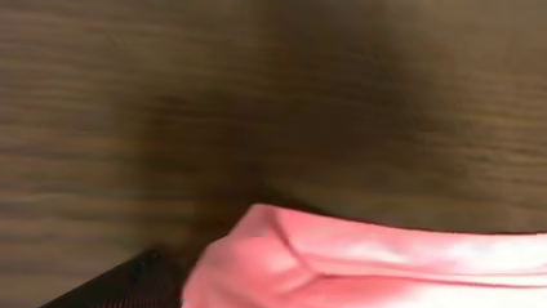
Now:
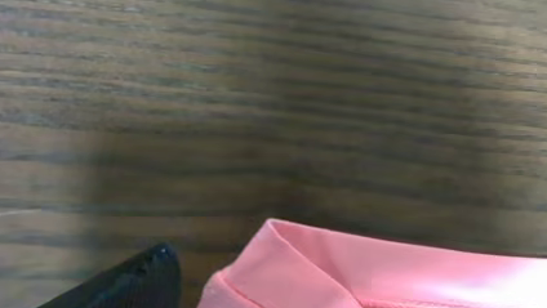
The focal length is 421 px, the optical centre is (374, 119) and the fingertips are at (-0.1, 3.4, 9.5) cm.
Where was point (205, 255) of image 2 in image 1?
[203, 229]
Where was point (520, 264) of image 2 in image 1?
[437, 238]
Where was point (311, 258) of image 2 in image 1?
[280, 233]
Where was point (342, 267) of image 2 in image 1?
[302, 239]
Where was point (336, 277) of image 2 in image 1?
[295, 246]
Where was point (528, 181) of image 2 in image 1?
[444, 176]
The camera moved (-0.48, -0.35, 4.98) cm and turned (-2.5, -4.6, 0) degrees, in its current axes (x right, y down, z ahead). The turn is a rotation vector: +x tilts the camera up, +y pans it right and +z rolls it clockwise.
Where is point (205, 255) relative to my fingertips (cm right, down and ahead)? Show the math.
In image 1: (203, 229)
Lens distortion: small
Without the rotation = (203, 229) rotated by (2.5, 4.6, 0) degrees = (243, 207)
Disparity in y = 207 - 255 = -48 px
Pixels from centre = 207 - 119 = 88 px
Depth = (focal length * move down - pixels from centre * move ahead) / disparity = (421 * (-0.35) - 88 * 4.98) / (-48) = (-147.35 - 438.24) / (-48) = -585.59 / (-48) = 12.2 cm
Right of the camera = (x - centre x) * depth / focal length = (205 - 374) * 12.2 / 421 = -4.9 cm
Down from the camera = (y - centre y) * depth / focal length = (255 - 119) * 12.2 / 421 = 3.9 cm
Offset = (right, down, depth) - fingertips = (-4.9, 3.9, 12.2) - (-0.1, 3.4, 9.5) = (-4.8, 0.5, 2.7) cm
Is that point where the fingertips would close? no
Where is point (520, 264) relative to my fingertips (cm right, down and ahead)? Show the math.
In image 1: (437, 238)
Lens distortion: small
Without the rotation = (437, 238) rotated by (2.5, 4.6, 0) degrees = (471, 220)
Disparity in x = 471 - 520 = -49 px
Pixels from centre = 471 - 374 = 97 px
Depth = (focal length * move right - pixels from centre * move ahead) / disparity = (421 * (-0.48) - 97 * 4.98) / (-49) = (-202.08 - 483.06) / (-49) = -685.14 / (-49) = 14.0 cm
Right of the camera = (x - centre x) * depth / focal length = (520 - 374) * 14.0 / 421 = 4.9 cm
Down from the camera = (y - centre y) * depth / focal length = (264 - 119) * 14.0 / 421 = 4.8 cm
Offset = (right, down, depth) - fingertips = (4.9, 4.8, 14.0) - (-0.1, 3.4, 9.5) = (5.0, 1.4, 4.5) cm
Is that point where the fingertips would close? no
